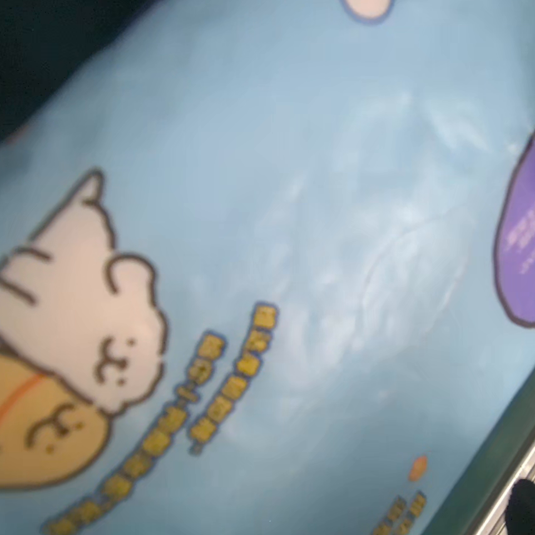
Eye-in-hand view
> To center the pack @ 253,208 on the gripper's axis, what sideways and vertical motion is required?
left by 9 mm and up by 73 mm
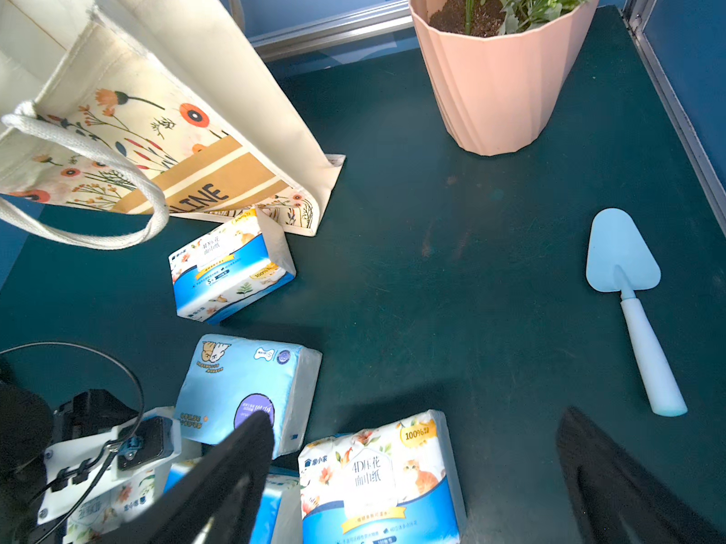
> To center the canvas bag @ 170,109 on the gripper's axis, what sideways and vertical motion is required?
left by 233 mm and up by 76 mm
